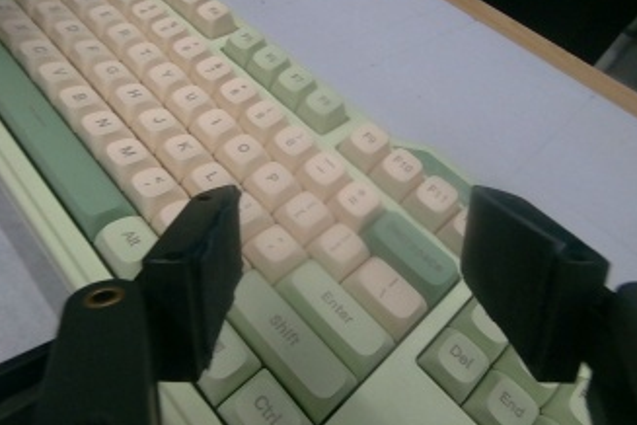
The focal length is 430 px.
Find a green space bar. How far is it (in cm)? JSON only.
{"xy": [88, 193], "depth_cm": 14.9}
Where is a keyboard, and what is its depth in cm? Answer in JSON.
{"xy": [131, 102], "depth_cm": 17.8}
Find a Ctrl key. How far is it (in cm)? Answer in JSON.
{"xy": [260, 414], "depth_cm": 11.6}
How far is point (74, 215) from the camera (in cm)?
14.8
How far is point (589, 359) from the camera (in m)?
0.071
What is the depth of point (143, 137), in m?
0.173
